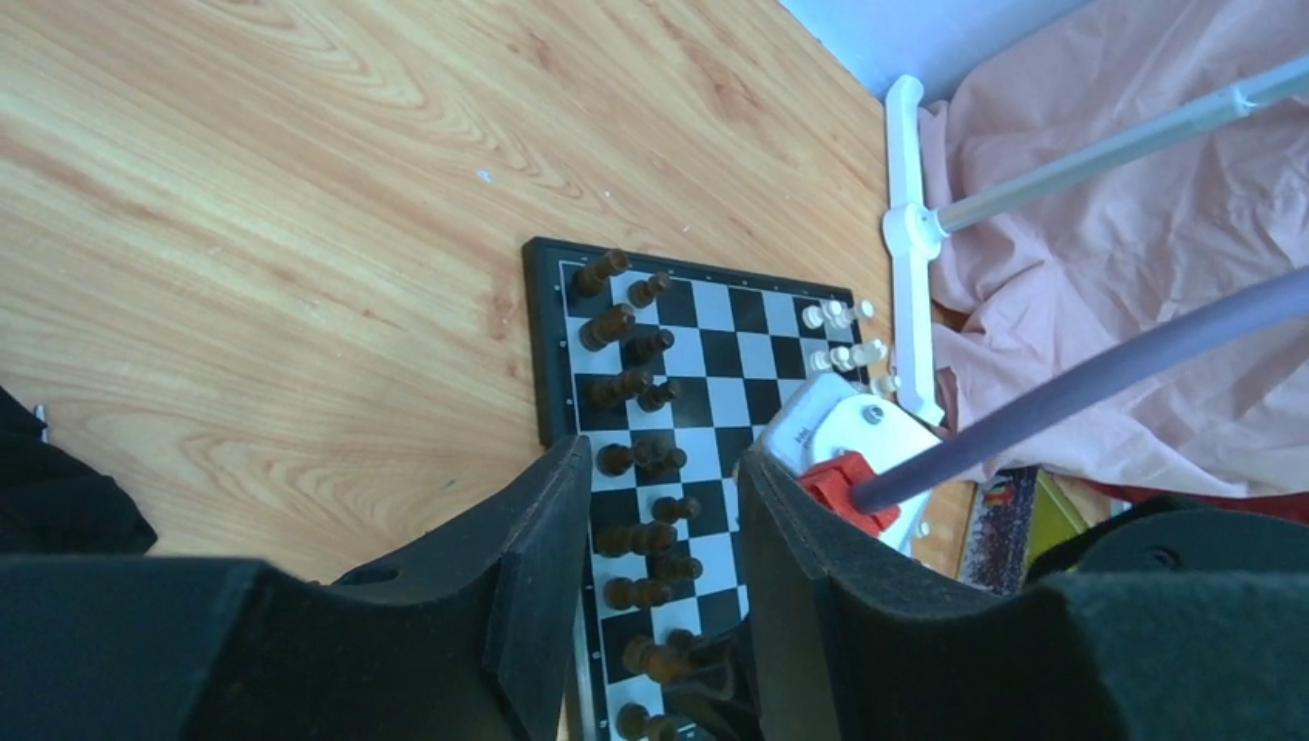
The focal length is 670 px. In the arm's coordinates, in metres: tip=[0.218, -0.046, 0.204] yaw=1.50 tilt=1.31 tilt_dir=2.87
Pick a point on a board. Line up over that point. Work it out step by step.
Board: pixel (729, 309)
Going straight down, the gripper lands at: (400, 539)
Gap right in the image ≈ 0.182 m
Gap up in the image ≈ 0.164 m
Image right, in the arm's axes = (cos(yaw), sin(yaw)) = (cos(1.50), sin(1.50)) = (0.071, 0.997)
Image up, in the arm's axes = (-sin(yaw), cos(yaw)) = (-0.997, 0.071)
Move = gap right × image right + gap up × image up = 0.182 × (0.071, 0.997) + 0.164 × (-0.997, 0.071) = (-0.151, 0.193) m
Target = tip + move = (0.218, -0.046) + (-0.151, 0.193) = (0.067, 0.147) m
Length of the move = √((-0.151)² + 0.193²) = 0.245 m
Lined up before the move (within 0.02 m)? 0.245 ≥ 0.02, so no
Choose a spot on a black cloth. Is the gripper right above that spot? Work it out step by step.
Black cloth: pixel (70, 513)
Going straight down, the gripper lands at: (400, 539)
Gap right in the image ≈ -0.114 m
Gap up in the image ≈ -0.004 m
Image right, in the arm's axes = (cos(yaw), sin(yaw)) = (cos(1.50), sin(1.50)) = (0.071, 0.997)
Image up, in the arm's axes = (-sin(yaw), cos(yaw)) = (-0.997, 0.071)
Move = gap right × image right + gap up × image up = -0.114 × (0.071, 0.997) + (-0.004) × (-0.997, 0.071) = (-0.004, -0.114) m
Target = tip + move = (0.218, -0.046) + (-0.004, -0.114) = (0.214, -0.160) m
Length of the move = √((-0.004)² + (-0.114)²) = 0.114 m
Lined up (within 0.02 m)? 0.114 ≥ 0.02, so no
